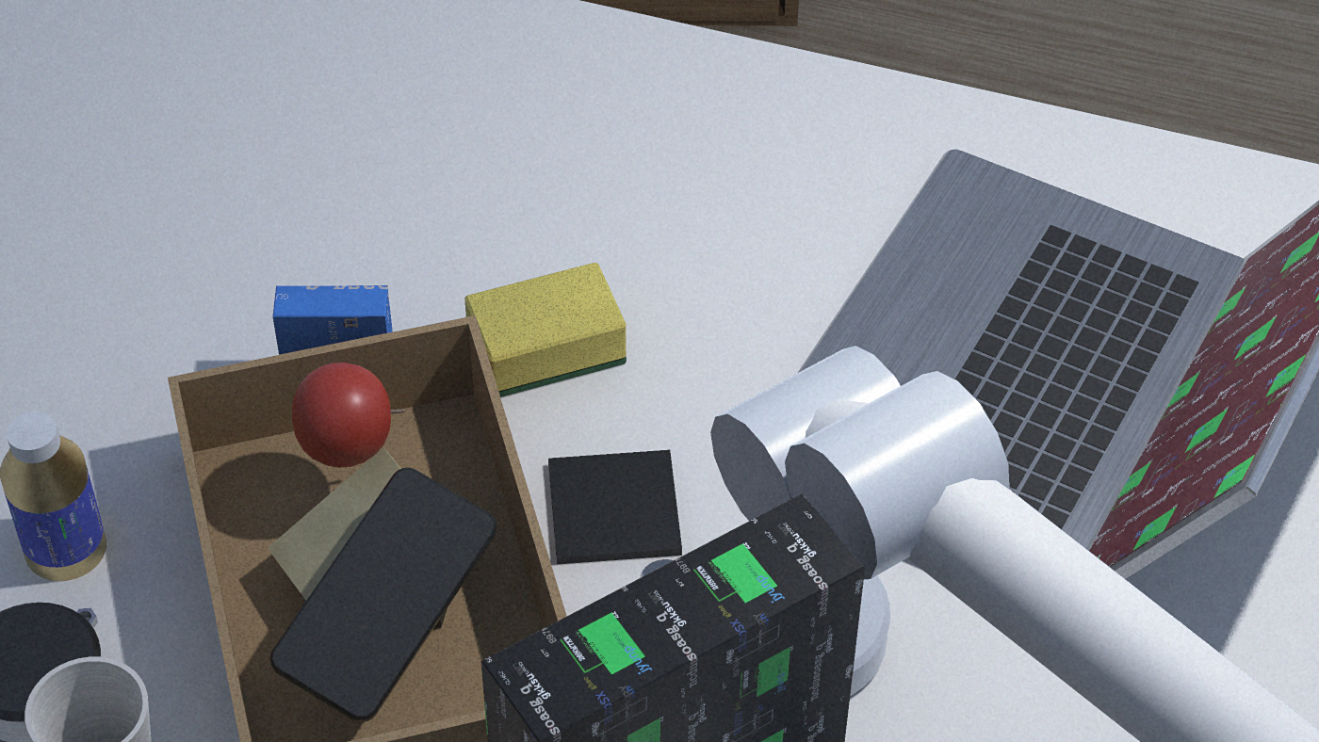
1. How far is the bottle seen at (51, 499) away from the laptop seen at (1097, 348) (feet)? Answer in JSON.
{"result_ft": 2.3}
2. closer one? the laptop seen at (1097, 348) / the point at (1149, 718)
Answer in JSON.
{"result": "point at (1149, 718)"}
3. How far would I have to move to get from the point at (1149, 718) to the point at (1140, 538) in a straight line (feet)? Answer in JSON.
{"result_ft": 0.7}
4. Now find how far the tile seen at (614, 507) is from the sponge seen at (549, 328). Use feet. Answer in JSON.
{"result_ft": 0.4}
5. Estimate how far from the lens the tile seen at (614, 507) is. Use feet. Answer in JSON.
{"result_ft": 5.5}
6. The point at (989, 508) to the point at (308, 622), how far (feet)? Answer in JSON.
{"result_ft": 1.4}
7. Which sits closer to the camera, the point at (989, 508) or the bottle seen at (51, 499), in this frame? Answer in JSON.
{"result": "point at (989, 508)"}
